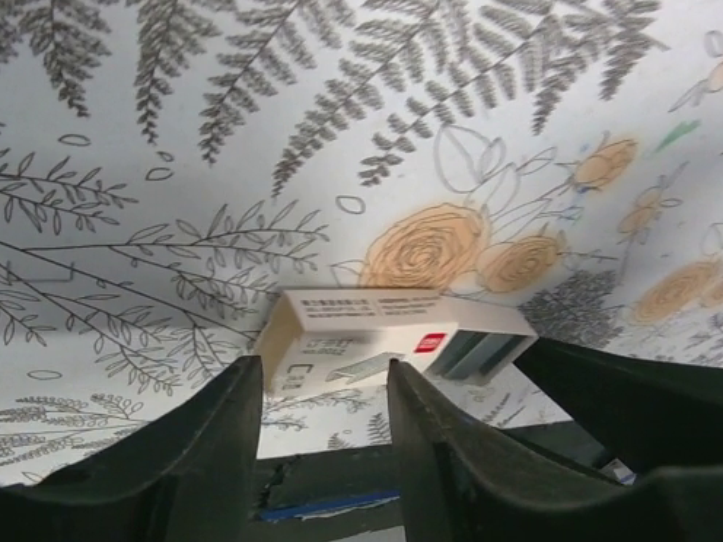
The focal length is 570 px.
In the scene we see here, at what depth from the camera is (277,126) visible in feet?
0.378

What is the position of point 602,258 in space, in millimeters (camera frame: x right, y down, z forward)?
(85, -4, 206)

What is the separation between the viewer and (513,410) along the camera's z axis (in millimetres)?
290

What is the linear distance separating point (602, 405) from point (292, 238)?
14.0 centimetres

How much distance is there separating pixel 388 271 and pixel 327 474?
0.145 m

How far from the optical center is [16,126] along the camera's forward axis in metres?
0.095

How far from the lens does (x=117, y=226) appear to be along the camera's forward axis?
0.385 ft

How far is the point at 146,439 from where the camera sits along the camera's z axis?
0.087 m

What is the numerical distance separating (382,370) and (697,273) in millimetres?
155

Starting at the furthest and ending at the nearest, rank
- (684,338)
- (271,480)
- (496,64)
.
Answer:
(684,338)
(271,480)
(496,64)

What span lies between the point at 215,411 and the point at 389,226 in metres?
0.071

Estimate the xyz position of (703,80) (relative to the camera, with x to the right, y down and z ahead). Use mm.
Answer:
(89, -49, 156)

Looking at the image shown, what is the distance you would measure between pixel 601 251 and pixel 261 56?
0.145 metres

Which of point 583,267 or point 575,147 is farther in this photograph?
point 583,267

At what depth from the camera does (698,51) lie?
0.146 metres

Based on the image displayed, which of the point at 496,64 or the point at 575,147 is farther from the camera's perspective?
the point at 575,147

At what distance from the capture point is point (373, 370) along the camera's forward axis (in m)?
0.174

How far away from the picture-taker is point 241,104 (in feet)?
0.356

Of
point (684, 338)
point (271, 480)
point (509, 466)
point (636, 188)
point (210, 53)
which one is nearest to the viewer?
point (509, 466)

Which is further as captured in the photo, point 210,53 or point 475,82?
point 475,82

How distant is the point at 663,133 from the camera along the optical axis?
16.6cm

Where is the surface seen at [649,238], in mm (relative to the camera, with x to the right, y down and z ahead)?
(102, -11, 208)

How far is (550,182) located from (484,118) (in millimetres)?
38
